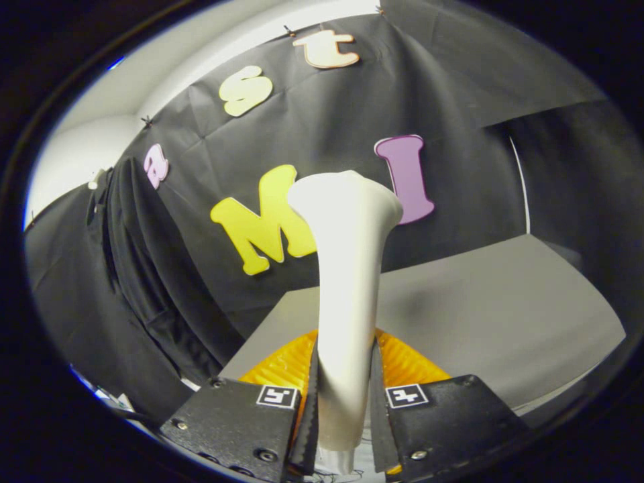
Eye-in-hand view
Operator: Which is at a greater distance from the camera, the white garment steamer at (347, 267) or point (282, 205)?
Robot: Point (282, 205)
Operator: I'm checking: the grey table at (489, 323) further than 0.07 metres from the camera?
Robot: Yes
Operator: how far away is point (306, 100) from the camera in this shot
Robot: Around 0.507 metres
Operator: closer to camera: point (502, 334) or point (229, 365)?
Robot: Point (502, 334)
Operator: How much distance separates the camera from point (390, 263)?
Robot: Around 0.646 metres
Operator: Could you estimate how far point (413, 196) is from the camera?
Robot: Around 0.561 metres
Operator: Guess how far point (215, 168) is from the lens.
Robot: Around 0.649 metres
